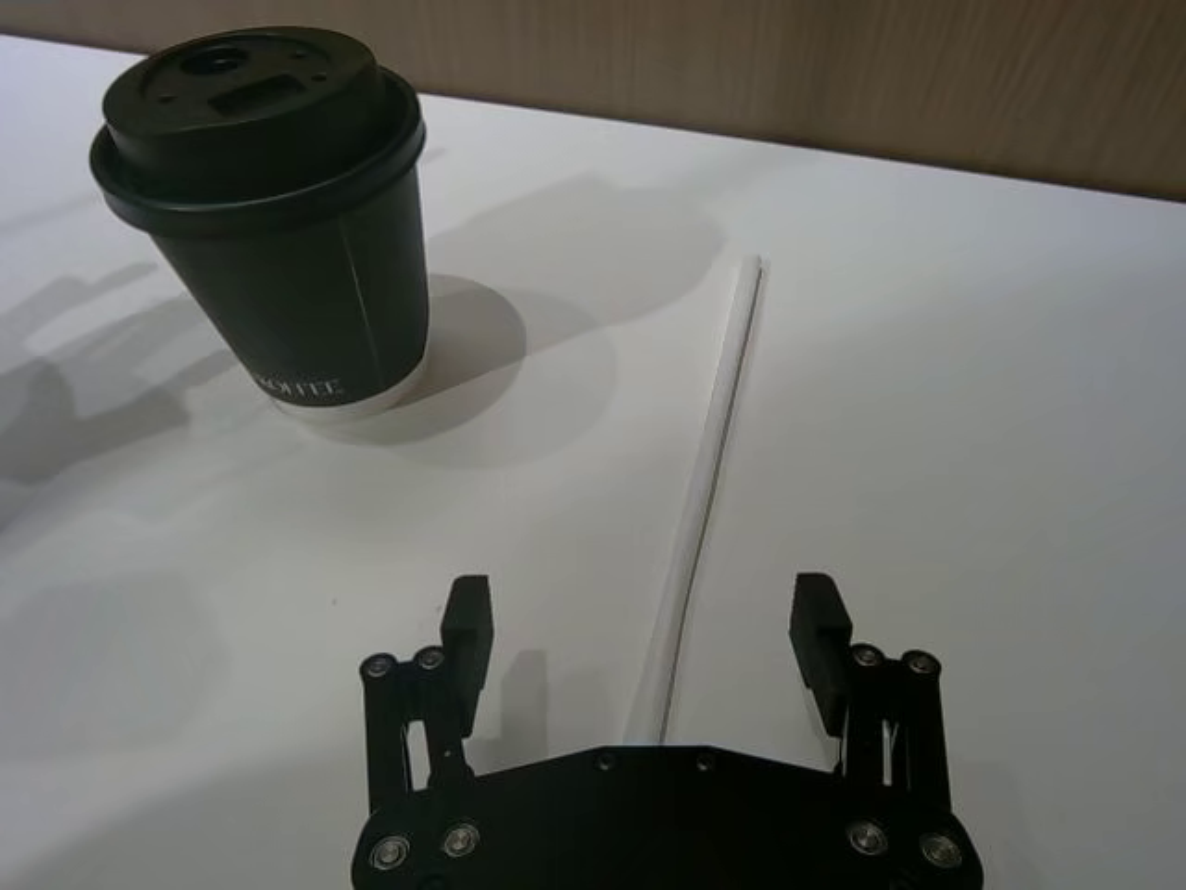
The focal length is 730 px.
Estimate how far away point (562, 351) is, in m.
0.288
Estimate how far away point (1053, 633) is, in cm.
20.4
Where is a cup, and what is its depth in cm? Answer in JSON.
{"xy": [256, 147], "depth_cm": 18.1}
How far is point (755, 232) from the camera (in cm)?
33.4
